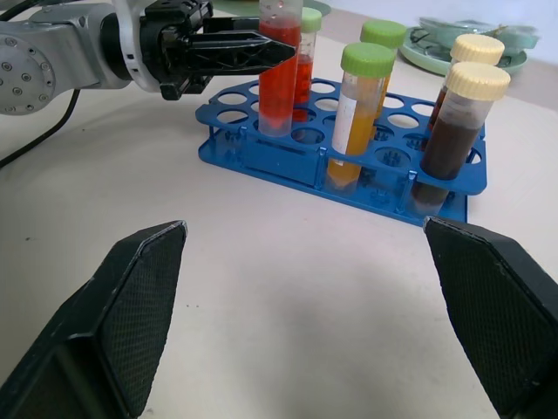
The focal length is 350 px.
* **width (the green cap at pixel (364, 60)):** 3.3cm.
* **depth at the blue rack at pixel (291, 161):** 28.1cm.
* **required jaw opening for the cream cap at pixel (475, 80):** 3.3cm.
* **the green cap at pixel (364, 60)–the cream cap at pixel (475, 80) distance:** 6.7cm.
